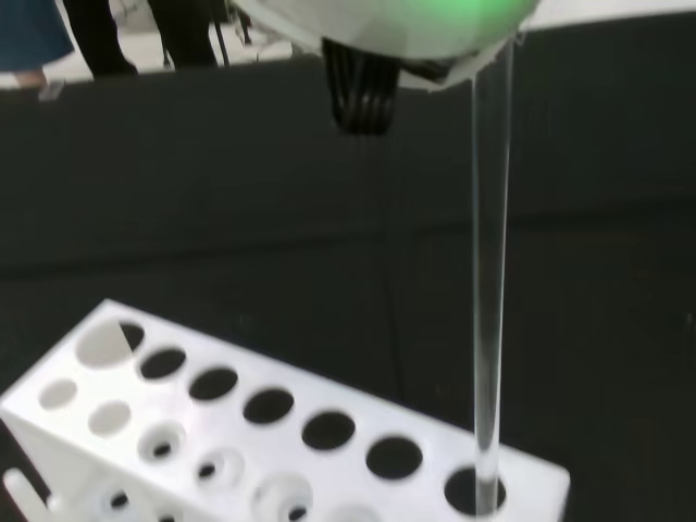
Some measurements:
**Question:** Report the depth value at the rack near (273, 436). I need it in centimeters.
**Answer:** approx. 26.2 cm

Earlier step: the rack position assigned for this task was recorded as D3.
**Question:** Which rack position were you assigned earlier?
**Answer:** Position D3

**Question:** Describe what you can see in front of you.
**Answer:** A white rack with rows of round holes sits on a black surface, and a clear rod stands upright with its lower end at one of the holes. A rounded white part with a green glow and a dark ribbed piece hangs at the top. People's legs and some cables are visible in the background at the upper left.

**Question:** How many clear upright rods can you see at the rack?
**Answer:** There is one clear upright rod at the rack.

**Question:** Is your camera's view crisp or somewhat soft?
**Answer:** Somewhat soft and blurry

